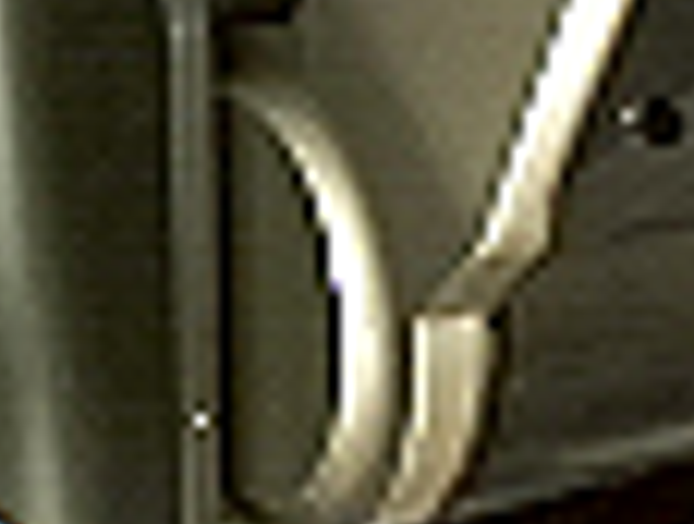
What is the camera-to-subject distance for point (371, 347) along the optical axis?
22.4cm

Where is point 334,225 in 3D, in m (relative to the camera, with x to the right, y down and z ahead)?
(-0.003, -0.007, 0.225)

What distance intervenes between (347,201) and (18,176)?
0.284 ft

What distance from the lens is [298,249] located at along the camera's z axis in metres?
0.23

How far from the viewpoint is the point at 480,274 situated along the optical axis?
0.22 meters

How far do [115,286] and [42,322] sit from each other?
23 millimetres

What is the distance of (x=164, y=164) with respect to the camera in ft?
0.80

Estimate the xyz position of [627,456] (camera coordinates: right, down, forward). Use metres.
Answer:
(0.064, 0.046, 0.270)

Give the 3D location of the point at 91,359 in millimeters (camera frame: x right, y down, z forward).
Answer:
(-64, 24, 266)

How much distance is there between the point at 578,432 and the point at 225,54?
11.6 centimetres

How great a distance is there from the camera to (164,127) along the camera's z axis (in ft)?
0.80

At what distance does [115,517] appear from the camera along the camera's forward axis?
0.889 ft

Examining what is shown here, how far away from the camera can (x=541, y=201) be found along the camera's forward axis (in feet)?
0.71

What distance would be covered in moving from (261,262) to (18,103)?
0.07 m

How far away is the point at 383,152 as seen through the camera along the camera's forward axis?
0.737 feet

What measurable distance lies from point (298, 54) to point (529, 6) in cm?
6.2

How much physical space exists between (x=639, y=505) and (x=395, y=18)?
0.22 metres

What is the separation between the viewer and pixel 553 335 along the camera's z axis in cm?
23.5
